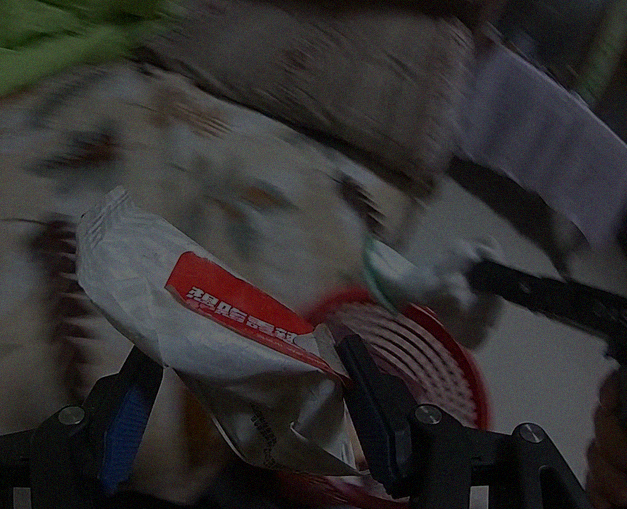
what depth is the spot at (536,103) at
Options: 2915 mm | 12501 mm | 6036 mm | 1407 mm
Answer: 1407 mm
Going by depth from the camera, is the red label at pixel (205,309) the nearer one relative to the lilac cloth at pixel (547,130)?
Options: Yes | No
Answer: Yes
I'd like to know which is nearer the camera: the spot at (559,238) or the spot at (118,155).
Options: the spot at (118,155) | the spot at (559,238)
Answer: the spot at (118,155)
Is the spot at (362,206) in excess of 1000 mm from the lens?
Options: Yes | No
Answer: No
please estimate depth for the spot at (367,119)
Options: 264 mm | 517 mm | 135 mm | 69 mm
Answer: 517 mm
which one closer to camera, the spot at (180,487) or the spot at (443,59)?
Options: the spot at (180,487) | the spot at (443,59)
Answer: the spot at (180,487)
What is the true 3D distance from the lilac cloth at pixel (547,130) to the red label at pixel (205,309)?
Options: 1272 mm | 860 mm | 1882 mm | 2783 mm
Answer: 1882 mm
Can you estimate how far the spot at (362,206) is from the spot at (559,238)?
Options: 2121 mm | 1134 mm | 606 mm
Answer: 2121 mm
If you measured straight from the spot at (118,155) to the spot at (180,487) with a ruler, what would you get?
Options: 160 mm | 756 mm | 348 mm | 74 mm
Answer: 348 mm
